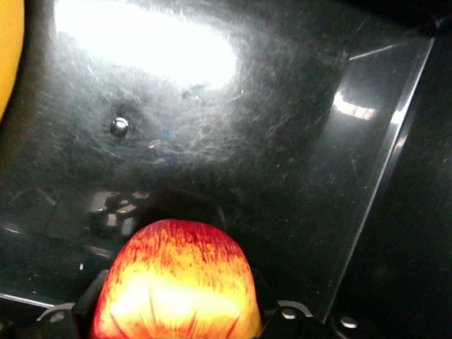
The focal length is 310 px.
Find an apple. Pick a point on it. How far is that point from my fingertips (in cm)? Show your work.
Where the fingertips would meet: at (181, 282), depth ~ 16.4 cm
Apple: at (175, 286), depth ~ 9.8 cm
Forward = object depth - fingertip depth = 9.8 - 16.4 = -6.6 cm
Right of the fingertips ~ 0.2 cm
Down from the fingertips ~ -2.4 cm
Distance = sqrt(forward**2 + right**2 + down**2) = sqrt((-6.6)**2 + 0.2**2 + (-2.4)**2) = 7.0 cm
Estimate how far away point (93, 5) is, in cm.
14.8
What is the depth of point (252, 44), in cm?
15.8
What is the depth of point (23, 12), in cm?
14.1
